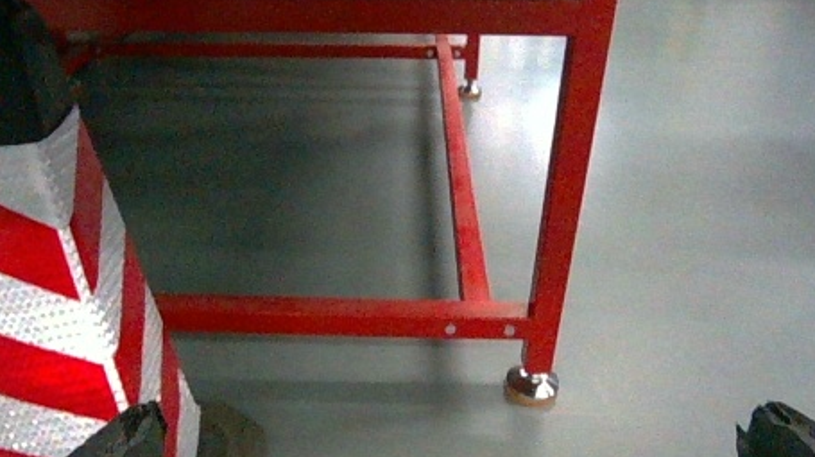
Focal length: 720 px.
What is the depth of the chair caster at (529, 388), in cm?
102.2
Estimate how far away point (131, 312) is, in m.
0.70
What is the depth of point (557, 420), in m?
1.02
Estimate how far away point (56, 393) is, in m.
0.64
